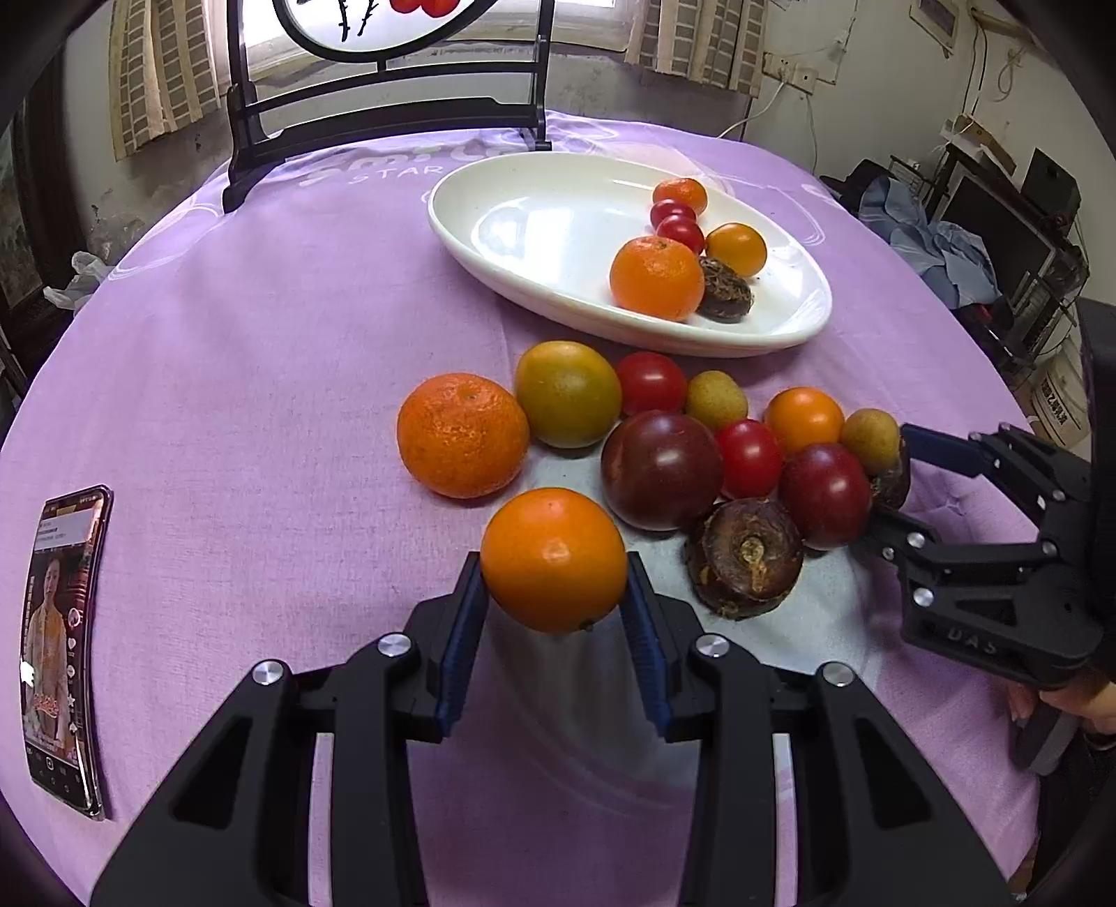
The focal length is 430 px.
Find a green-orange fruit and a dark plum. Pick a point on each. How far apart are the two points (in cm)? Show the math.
Green-orange fruit: at (567, 393), depth ≈ 14.2 cm
Dark plum: at (661, 469), depth ≈ 12.4 cm
Difference in the image plane ≈ 3.7 cm
Depth difference = 14.2 − 12.4 = 1.8 cm
Straight-line distance = √(difference in the image plane² + depth difference²) = √(3.7² + 1.8²) = 4.1 cm
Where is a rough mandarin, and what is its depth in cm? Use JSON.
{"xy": [462, 435], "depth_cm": 12.4}
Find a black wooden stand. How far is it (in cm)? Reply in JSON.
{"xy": [391, 119], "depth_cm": 33.3}
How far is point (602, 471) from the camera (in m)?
0.136
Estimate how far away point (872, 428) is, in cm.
12.7
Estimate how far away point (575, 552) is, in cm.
9.7
